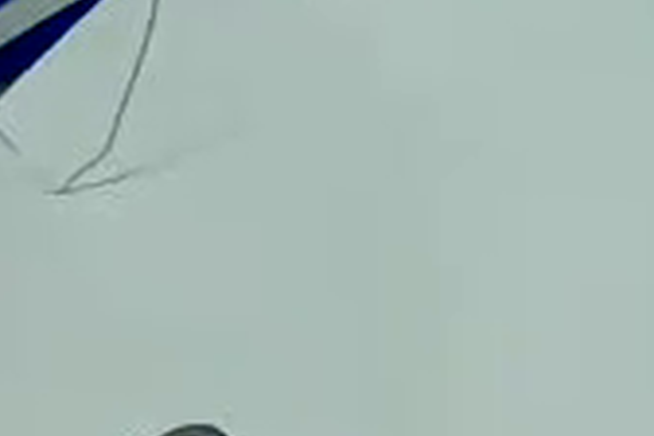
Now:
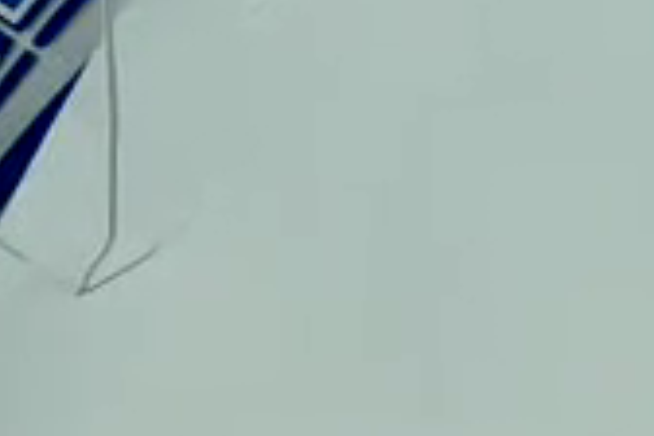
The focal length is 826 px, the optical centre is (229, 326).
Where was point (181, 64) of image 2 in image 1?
[193, 28]
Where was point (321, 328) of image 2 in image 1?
[260, 255]
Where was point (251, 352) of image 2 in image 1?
[202, 261]
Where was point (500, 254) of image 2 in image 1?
[402, 233]
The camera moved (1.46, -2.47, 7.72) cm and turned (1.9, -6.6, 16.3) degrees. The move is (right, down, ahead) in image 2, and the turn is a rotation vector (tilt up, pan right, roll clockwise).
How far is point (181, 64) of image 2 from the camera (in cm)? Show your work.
Match in image 1: (193, 28)
Lens distortion: too large to triangulate
Estimated depth ~ 56.5 cm
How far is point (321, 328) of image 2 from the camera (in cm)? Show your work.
Match in image 1: (260, 255)
Lens distortion: small
With the camera's turn undone = (260, 255) rotated by (-1.9, 6.6, -16.3) degrees = (337, 262)
Disparity in y = 262 - 328 = -66 px
Pixels from centre = 262 - 326 = -64 px
Depth = (focal length * move down - pixels from centre * move ahead) / disparity = (826 * (-2.47) - (-64) * 7.72) / (-66) = (-2040.22 - (-494.08)) / (-66) = -1546.14 / (-66) = 23.4 cm
